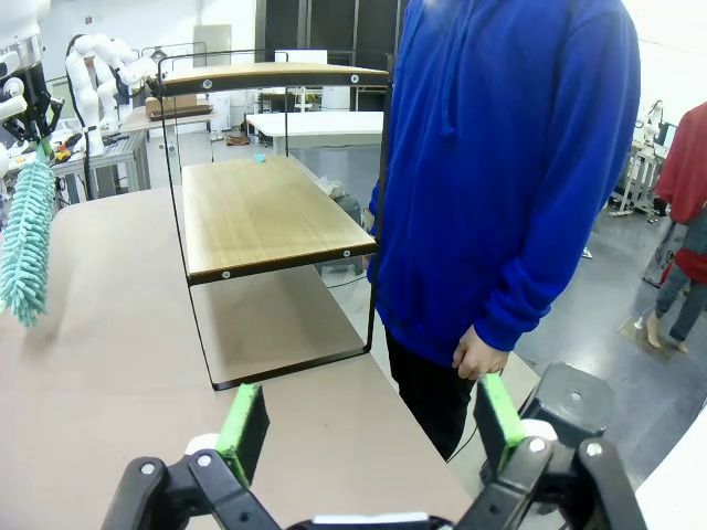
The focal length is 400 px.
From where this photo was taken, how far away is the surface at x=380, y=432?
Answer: ~0.412 m
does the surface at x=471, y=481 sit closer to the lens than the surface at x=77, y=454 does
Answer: No
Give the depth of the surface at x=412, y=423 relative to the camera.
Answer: ~0.423 m
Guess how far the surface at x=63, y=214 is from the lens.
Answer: ~0.881 m
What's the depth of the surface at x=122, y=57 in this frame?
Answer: ~1.960 m
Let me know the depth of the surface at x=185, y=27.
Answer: ~4.623 m
